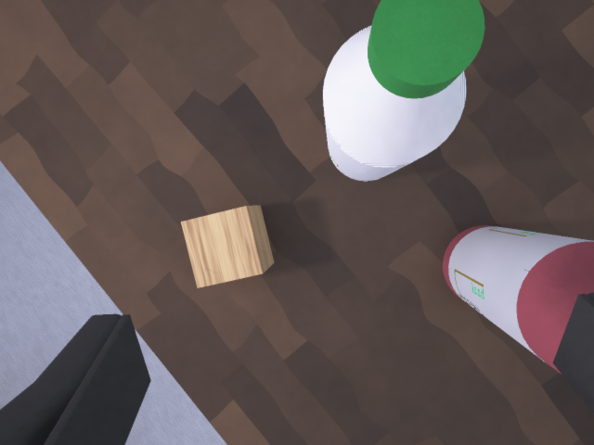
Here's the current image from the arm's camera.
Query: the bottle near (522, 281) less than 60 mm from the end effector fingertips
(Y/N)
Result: N
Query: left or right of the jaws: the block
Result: Left
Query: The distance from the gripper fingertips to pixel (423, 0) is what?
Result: Roughly 91 mm
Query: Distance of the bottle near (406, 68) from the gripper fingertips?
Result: Roughly 74 mm
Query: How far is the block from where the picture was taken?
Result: Roughly 257 mm
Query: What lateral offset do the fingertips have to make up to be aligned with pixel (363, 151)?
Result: Right 18 mm
